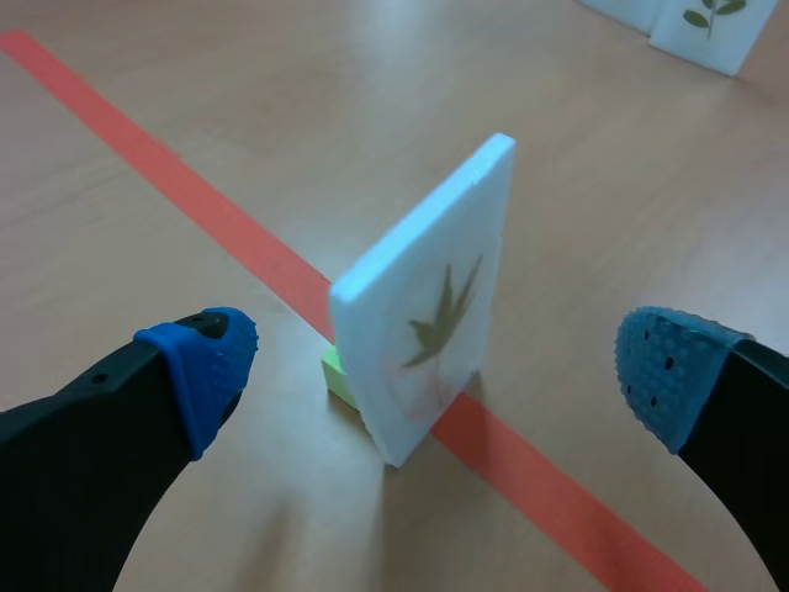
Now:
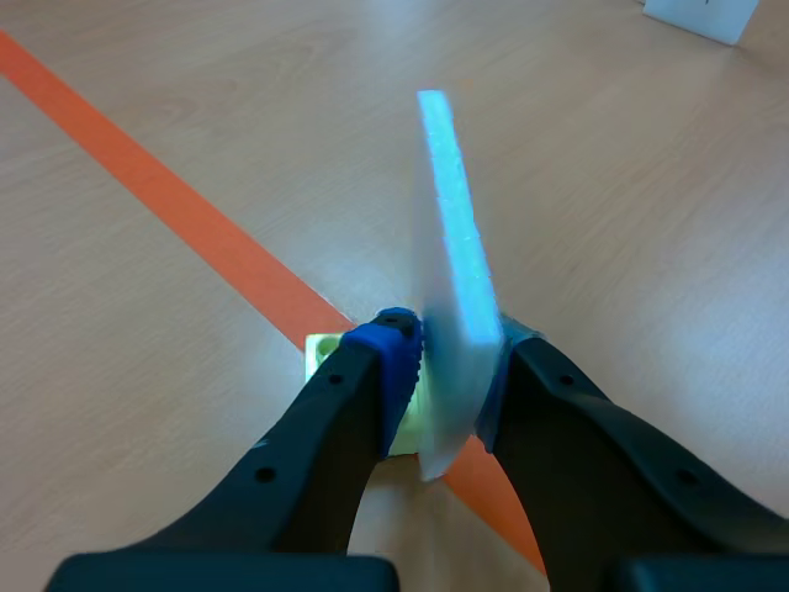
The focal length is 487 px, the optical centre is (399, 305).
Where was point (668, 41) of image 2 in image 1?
[672, 71]
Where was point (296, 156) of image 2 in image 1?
[330, 173]
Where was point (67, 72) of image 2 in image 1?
[109, 90]
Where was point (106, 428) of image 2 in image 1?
hidden
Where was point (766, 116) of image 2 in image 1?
[763, 143]
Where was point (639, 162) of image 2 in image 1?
[648, 184]
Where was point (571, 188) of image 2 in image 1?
[586, 207]
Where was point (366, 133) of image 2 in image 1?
[395, 153]
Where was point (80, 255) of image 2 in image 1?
[132, 263]
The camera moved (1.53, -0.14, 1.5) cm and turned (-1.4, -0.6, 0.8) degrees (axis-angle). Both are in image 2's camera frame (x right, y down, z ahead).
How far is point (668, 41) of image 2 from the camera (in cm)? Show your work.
Match in image 1: (672, 71)
Lens distortion: small
With the camera's turn undone = (672, 71) rotated by (1.4, 0.6, -0.8) degrees = (679, 51)
Disparity in x = 679 - 668 = 11 px
Pixels from centre = 679 - 399 = 280 px
Depth = (focal length * move right - pixels from centre * move ahead) / disparity = (487 * 1.53 - 280 * 1.5) / 11 = (745.11 - 420) / 11 = 325.11 / 11 = 29.6 cm
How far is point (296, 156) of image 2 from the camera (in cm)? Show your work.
Match in image 1: (330, 173)
Lens distortion: small
With the camera's turn undone = (330, 173) rotated by (1.4, 0.6, -0.8) degrees = (333, 161)
Disparity in x = 333 - 296 = 37 px
Pixels from centre = 333 - 399 = -66 px
Depth = (focal length * move right - pixels from centre * move ahead) / disparity = (487 * 1.53 - (-66) * 1.5) / 37 = (745.11 - (-99)) / 37 = 844.11 / 37 = 22.8 cm
